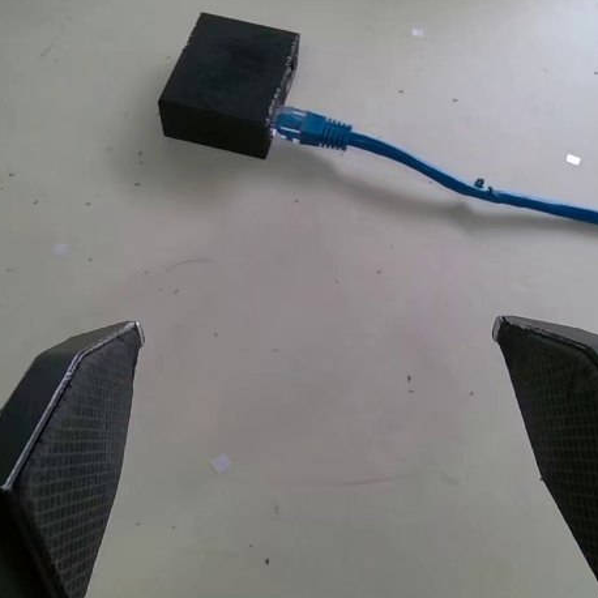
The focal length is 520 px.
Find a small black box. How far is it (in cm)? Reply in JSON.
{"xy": [233, 75], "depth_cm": 20.7}
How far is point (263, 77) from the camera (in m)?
0.207
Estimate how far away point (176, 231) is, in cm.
19.9
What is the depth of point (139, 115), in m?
0.222
